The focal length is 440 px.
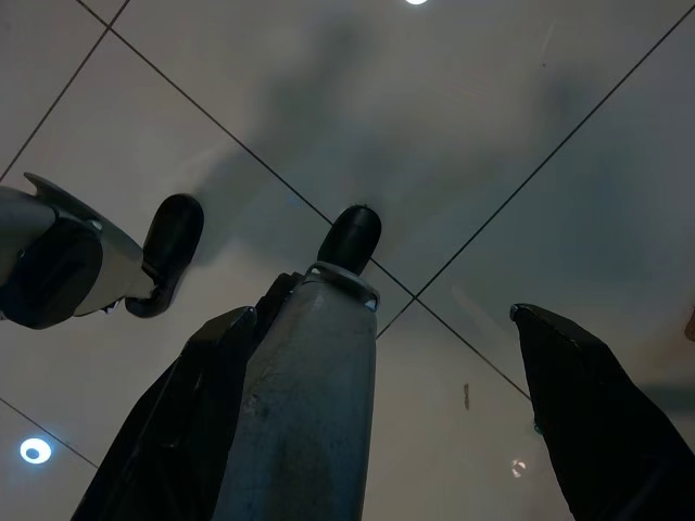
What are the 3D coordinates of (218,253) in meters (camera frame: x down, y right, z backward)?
(-0.002, -0.186, -0.632)

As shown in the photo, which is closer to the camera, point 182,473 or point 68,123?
point 182,473

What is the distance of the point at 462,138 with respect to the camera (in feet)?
1.938

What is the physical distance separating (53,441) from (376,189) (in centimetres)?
64.7

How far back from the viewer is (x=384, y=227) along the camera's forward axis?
61.9cm

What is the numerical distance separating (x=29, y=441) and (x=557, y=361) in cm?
86.6

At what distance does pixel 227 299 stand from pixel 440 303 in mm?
310

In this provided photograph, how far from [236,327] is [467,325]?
1.938 feet

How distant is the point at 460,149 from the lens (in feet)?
1.946

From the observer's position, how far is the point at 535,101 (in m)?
0.579

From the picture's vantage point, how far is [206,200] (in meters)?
0.620

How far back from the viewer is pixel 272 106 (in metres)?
0.588

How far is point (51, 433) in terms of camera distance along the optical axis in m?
0.698

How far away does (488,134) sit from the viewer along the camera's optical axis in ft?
1.932

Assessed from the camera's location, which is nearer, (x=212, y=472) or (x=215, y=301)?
(x=212, y=472)

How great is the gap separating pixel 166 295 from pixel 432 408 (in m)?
0.431

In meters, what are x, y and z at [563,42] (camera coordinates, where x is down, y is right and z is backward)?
(-0.274, 0.278, -0.564)

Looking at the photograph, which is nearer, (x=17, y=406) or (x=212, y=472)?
(x=212, y=472)

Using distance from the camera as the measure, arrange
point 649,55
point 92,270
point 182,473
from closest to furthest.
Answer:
point 182,473 → point 92,270 → point 649,55

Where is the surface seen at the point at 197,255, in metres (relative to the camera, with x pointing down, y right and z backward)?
(0.001, -0.218, -0.635)

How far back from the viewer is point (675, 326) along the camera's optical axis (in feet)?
2.121

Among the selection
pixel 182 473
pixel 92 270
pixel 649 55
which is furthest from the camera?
pixel 649 55

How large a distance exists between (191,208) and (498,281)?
446 mm
